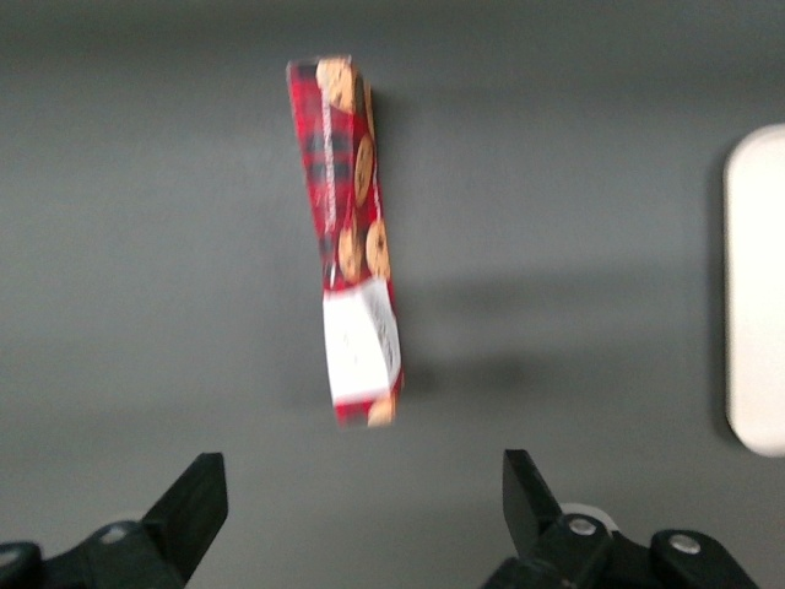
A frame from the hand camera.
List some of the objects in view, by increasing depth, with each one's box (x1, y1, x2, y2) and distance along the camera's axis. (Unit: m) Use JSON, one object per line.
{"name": "red cookie package", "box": [287, 56, 402, 427], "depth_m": 0.292}
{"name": "white rounded object", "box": [725, 125, 785, 456], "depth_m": 0.383}

